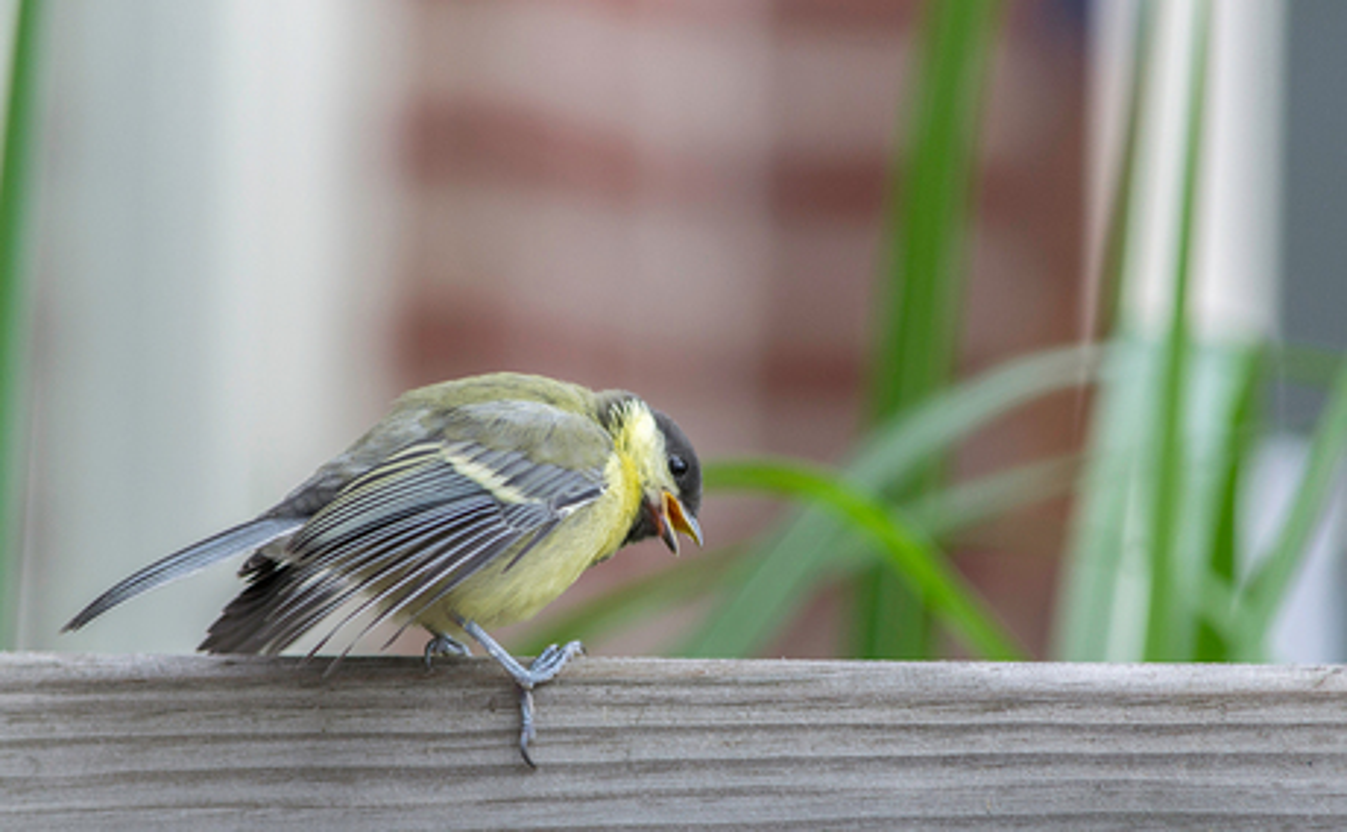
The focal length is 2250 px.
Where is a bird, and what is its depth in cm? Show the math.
Position in the image: (449, 525)
Opposite edges: (62, 631), (695, 455)
Span in the image = sqrt((695 - 62)^2 + (631 - 455)^2) = 657 px
Actual span: about 11.3 cm
Distance = focal length * actual span / span in the image = 2250 * 11.3 / 657 = 38.7 cm
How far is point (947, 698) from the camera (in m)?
0.31
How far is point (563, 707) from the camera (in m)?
0.31
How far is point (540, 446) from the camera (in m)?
0.41
